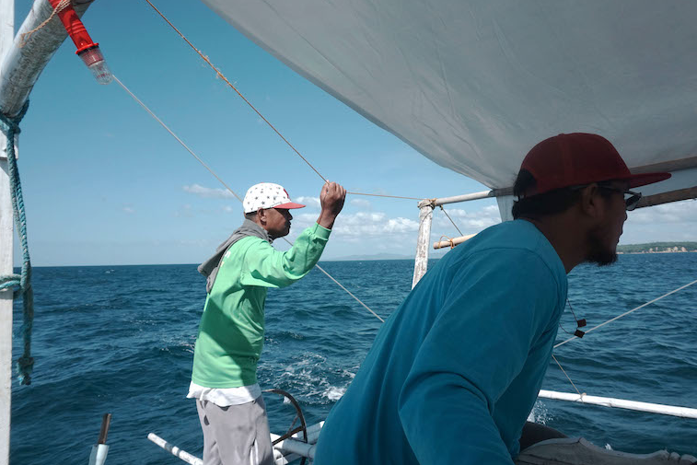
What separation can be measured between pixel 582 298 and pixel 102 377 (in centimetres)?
2139

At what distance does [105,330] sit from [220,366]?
17009mm

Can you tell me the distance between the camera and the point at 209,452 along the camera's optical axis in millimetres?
2184

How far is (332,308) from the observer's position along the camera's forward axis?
20995 millimetres

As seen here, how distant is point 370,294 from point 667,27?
87.9 ft

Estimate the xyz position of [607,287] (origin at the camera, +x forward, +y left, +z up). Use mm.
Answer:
(27137, -17664, -3765)

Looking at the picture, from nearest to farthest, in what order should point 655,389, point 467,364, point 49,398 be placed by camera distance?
point 467,364 → point 655,389 → point 49,398

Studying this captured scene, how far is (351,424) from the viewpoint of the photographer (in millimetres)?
863

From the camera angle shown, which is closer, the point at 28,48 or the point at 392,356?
the point at 392,356

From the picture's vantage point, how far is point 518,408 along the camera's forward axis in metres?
0.86

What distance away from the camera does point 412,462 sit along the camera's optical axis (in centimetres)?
79

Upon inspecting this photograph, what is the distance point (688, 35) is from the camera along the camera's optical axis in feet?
4.96

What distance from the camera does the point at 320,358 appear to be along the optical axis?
10486 millimetres

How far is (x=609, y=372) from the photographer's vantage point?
825 cm

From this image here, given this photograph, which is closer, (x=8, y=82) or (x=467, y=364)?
(x=467, y=364)

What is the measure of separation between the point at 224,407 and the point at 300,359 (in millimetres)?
8803

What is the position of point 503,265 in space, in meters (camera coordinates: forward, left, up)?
(0.67, -0.26, -0.06)

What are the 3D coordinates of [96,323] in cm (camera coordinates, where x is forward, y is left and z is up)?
(1776, 1118, -404)

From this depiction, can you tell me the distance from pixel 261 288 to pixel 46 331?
18959 millimetres

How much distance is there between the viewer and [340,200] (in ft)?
6.04

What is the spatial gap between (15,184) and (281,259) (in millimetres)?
1156

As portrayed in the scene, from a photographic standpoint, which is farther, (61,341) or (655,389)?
(61,341)

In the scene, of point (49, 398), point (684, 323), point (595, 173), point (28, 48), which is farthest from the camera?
point (684, 323)
